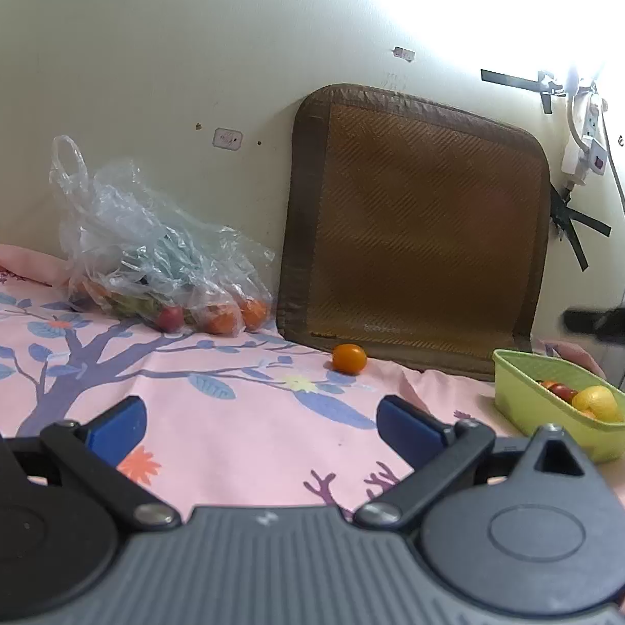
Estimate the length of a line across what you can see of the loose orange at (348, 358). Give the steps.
Physical size ~ 3.5 cm
Endpoints: (331, 357), (367, 361)
Size in the image = sqrt((367 - 331)**2 + (361 - 357)**2) = 36 px
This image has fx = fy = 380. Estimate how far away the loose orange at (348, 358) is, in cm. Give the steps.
Depth = focal length * physical size / size in the image = 380 * 3.5 / 36 = 36.9 cm
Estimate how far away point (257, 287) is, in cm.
44.1
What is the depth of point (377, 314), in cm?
45.9
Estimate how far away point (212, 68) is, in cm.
38.9
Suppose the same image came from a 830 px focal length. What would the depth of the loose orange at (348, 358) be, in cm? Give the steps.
Depth = focal length * physical size / size in the image = 830 * 3.5 / 36 = 80.7 cm
